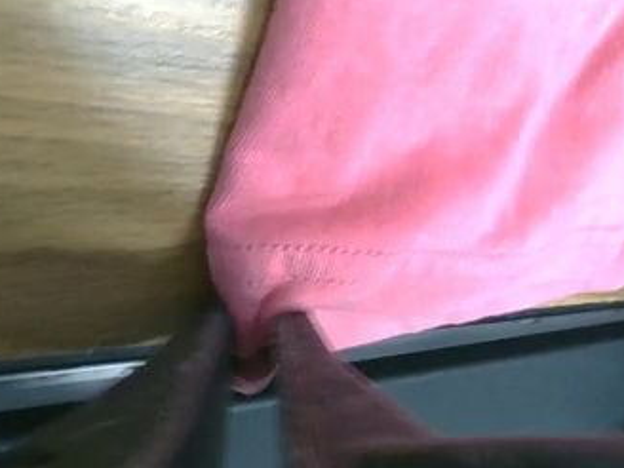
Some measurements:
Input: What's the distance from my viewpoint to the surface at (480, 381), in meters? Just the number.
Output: 0.235
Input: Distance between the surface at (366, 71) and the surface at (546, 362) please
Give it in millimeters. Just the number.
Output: 157
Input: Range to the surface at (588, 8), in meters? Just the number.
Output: 0.158
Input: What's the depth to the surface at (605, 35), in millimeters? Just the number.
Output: 168
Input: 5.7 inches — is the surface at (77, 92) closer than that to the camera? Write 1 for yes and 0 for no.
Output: 1
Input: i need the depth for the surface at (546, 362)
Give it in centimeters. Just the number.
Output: 25.4
